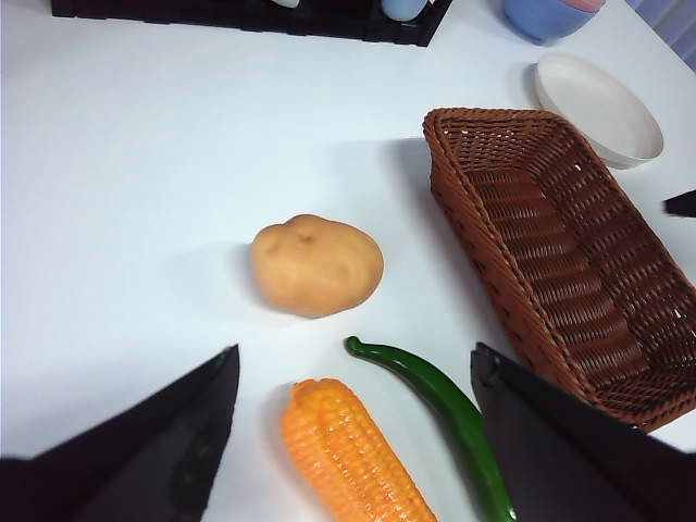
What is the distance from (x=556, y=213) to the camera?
48.1 cm

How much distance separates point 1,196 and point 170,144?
11.9 cm

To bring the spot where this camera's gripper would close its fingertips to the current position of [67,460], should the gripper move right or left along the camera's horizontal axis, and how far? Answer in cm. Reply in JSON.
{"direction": "left", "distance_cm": 4.4}

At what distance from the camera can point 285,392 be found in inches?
12.44

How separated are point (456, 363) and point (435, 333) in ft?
0.09

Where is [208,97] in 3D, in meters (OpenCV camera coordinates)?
(-0.128, -0.142, 0.429)

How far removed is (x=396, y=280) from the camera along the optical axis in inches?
15.49

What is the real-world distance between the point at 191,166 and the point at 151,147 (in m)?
0.03

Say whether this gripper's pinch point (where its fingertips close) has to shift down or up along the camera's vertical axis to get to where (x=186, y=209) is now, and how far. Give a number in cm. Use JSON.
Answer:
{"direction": "up", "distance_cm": 6.5}

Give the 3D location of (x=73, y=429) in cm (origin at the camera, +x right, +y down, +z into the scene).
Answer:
(-15.0, 8.9, 26.3)

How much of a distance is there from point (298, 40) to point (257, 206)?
0.23 m

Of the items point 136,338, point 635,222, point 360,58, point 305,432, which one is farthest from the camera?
point 360,58

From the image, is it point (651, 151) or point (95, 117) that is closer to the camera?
point (95, 117)

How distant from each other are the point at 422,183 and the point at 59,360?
32.4cm

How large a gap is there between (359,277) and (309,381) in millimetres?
71

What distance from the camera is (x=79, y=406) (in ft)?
0.89

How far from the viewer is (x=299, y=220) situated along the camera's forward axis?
1.043ft

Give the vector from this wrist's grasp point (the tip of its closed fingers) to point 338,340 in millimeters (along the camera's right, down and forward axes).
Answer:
(-12, 29, 217)

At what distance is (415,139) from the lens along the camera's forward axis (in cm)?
50.1

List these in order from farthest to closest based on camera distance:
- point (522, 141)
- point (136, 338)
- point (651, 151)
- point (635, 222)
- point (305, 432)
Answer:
point (651, 151) > point (522, 141) > point (635, 222) > point (136, 338) > point (305, 432)

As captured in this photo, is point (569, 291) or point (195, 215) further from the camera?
point (569, 291)

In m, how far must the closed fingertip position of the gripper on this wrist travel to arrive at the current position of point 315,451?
0.14

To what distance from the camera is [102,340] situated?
292mm

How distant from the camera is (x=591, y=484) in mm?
79

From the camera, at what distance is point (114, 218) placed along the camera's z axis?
33.7 cm

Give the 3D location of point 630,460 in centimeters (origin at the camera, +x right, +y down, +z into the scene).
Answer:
(4.1, 3.0, 7.4)

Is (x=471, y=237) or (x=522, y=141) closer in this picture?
(x=471, y=237)
